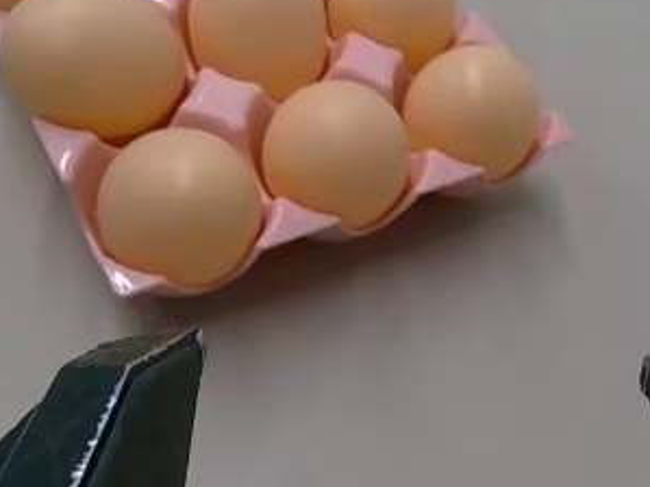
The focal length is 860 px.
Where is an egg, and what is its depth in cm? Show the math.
Pixel: (94, 59)
Edges: (1, 33), (184, 81)
Size in the image = √((184 - 1)² + (81 - 33)²) = 189 px
Physical size ≈ 4.7 cm
Depth = focal length × physical size / size in the image = 860 × 4.7 / 189 = 21.4 cm
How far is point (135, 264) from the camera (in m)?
0.21
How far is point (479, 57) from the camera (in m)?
0.25
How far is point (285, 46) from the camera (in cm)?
24.5
